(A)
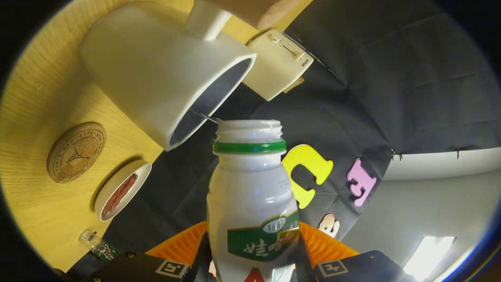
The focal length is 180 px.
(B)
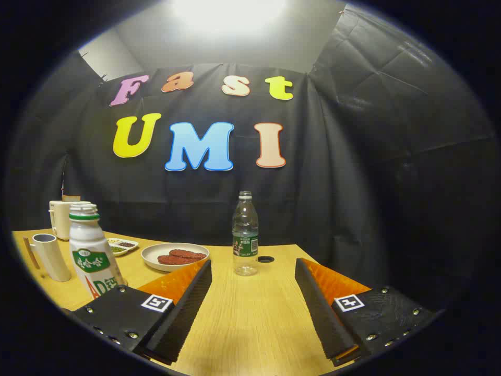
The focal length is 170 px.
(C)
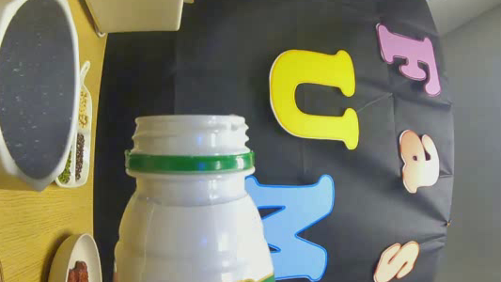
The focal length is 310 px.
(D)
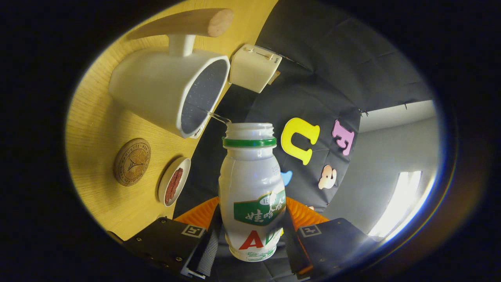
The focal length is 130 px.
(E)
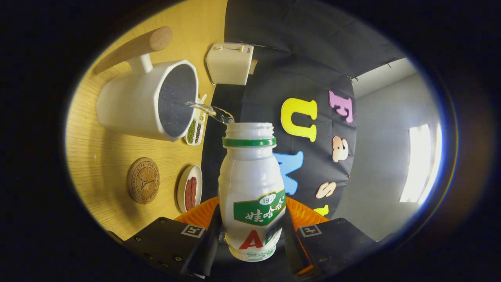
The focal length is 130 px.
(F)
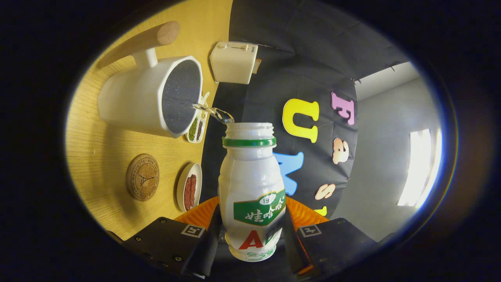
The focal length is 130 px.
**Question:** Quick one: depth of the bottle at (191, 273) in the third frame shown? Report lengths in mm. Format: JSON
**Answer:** {"answer_mm": 77}

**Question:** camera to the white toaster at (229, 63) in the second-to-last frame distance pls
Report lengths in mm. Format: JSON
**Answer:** {"answer_mm": 368}

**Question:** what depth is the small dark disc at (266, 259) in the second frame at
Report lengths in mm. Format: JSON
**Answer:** {"answer_mm": 474}

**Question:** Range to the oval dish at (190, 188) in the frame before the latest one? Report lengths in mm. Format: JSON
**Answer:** {"answer_mm": 312}

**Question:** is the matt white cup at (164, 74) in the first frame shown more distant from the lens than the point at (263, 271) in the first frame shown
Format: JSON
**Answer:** {"answer": false}

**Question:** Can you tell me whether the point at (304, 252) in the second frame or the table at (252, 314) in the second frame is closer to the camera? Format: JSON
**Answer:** {"answer": "table at (252, 314) in the second frame"}

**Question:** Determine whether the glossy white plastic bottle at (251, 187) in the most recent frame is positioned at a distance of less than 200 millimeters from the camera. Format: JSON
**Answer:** {"answer": true}

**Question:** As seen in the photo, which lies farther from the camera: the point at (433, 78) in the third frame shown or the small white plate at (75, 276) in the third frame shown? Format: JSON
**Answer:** {"answer": "point at (433, 78) in the third frame shown"}

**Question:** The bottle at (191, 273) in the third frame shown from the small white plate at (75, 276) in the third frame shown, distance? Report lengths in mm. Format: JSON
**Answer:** {"answer_mm": 310}

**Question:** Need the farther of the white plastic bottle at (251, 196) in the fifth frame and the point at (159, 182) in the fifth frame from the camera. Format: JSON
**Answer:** {"answer": "point at (159, 182) in the fifth frame"}

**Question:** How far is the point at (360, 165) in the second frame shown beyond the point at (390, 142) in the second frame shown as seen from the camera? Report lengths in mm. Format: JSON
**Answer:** {"answer_mm": 167}

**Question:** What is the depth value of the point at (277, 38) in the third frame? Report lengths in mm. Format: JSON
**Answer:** {"answer_mm": 1008}

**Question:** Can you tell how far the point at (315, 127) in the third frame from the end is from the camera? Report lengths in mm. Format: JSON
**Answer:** {"answer_mm": 1025}

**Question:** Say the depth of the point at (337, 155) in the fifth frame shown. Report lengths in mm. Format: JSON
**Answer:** {"answer_mm": 963}

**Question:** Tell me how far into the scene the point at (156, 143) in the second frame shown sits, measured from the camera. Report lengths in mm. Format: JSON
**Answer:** {"answer_mm": 839}

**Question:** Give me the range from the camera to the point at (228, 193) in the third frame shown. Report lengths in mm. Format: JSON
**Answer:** {"answer_mm": 90}

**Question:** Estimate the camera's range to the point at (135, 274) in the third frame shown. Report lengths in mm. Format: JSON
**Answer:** {"answer_mm": 78}

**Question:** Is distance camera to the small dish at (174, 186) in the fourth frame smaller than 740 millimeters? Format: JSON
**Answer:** {"answer": true}

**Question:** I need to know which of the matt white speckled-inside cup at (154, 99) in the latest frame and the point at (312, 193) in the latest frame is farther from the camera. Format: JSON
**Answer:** {"answer": "point at (312, 193) in the latest frame"}

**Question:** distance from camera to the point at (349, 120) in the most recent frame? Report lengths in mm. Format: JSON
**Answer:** {"answer_mm": 1038}

